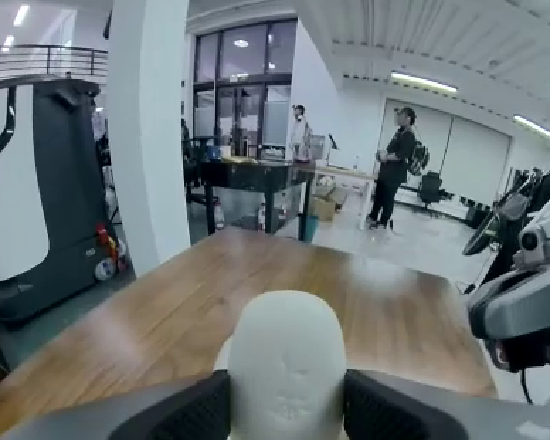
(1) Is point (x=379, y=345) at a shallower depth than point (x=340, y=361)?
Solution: No.
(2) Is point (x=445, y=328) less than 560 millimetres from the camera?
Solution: Yes.
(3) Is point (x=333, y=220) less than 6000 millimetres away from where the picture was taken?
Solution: Yes.
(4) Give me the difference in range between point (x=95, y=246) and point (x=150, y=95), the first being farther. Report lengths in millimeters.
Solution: 211 millimetres.
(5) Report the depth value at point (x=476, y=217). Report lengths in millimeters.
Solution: 4393 millimetres.
